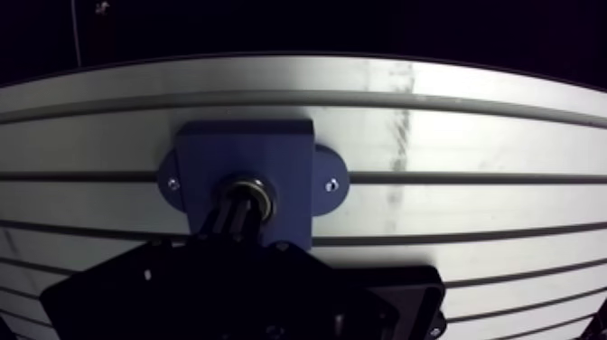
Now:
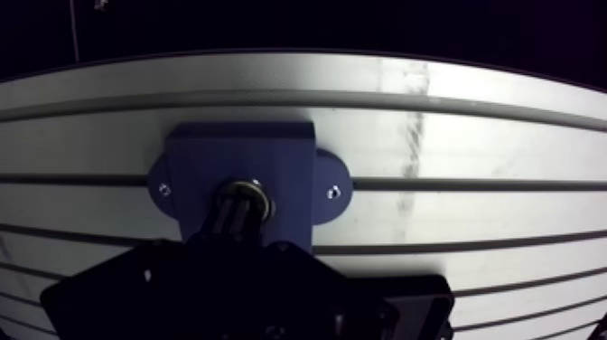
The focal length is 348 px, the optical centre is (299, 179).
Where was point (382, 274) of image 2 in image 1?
[375, 264]
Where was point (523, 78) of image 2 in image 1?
[506, 76]
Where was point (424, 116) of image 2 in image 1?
[410, 113]
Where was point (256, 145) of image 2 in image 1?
[255, 140]
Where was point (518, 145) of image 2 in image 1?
[503, 139]
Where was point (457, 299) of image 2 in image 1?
[448, 290]
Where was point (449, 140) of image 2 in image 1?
[435, 135]
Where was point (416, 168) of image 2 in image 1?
[404, 162]
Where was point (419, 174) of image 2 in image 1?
[407, 168]
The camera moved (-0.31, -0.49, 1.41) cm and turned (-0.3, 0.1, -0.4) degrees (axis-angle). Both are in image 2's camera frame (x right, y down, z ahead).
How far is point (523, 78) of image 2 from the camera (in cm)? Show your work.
Match in image 1: (506, 76)
Lens distortion: too large to triangulate
Depth by eye: about 16.7 cm
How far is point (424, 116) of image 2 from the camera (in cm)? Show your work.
Match in image 1: (410, 113)
Lens distortion: too large to triangulate
Depth by eye: about 18.0 cm
